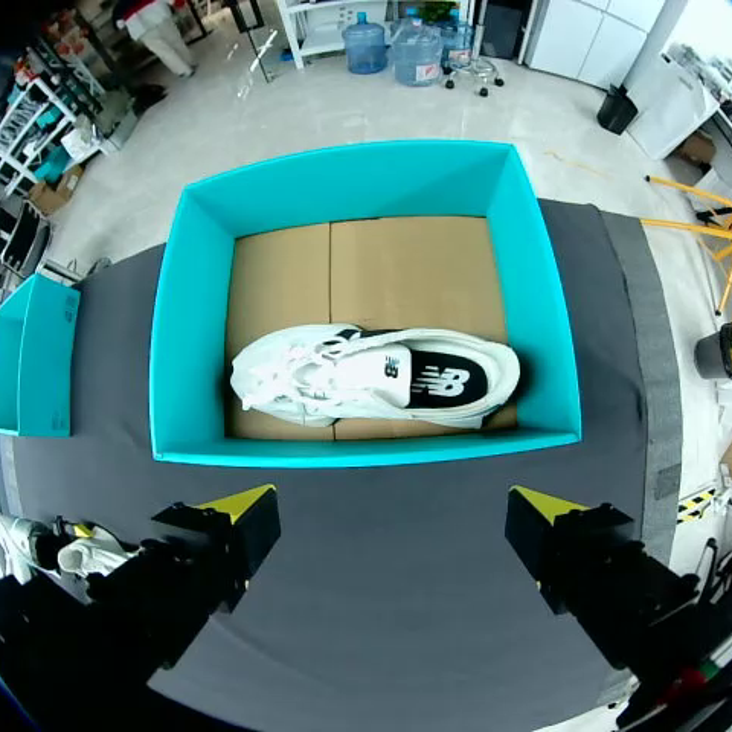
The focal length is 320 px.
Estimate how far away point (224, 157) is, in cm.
132.9
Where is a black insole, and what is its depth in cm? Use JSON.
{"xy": [447, 380], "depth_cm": 31.3}
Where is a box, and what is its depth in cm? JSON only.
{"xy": [467, 179], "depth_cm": 31.0}
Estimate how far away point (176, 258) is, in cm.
26.1
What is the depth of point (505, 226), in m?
0.325
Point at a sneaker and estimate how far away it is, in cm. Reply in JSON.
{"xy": [304, 374], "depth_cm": 28.4}
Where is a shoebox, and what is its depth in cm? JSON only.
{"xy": [368, 235], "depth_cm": 38.5}
